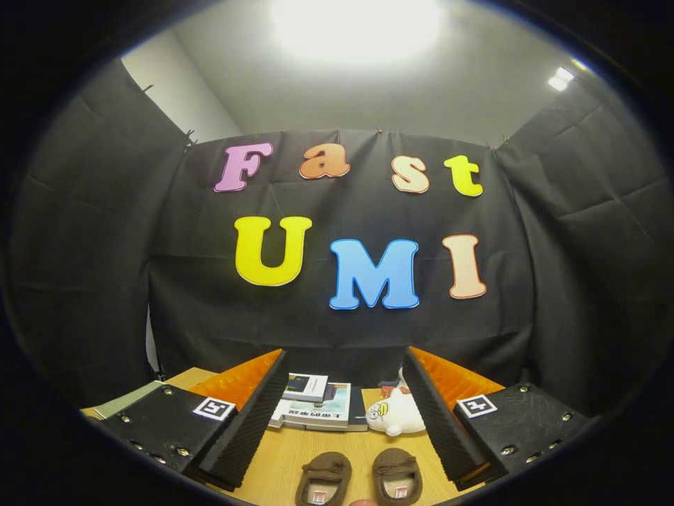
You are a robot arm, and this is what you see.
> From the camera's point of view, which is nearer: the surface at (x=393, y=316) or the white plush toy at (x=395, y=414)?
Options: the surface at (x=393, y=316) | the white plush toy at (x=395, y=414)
the white plush toy at (x=395, y=414)
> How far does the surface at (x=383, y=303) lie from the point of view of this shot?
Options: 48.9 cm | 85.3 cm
85.3 cm
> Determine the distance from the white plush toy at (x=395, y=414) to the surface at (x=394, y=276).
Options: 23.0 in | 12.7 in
23.0 in
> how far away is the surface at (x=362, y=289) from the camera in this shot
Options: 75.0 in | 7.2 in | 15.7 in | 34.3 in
34.3 in
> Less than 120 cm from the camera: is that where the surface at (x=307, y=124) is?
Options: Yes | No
No
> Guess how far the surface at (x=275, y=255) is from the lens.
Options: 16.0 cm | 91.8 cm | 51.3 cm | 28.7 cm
91.8 cm
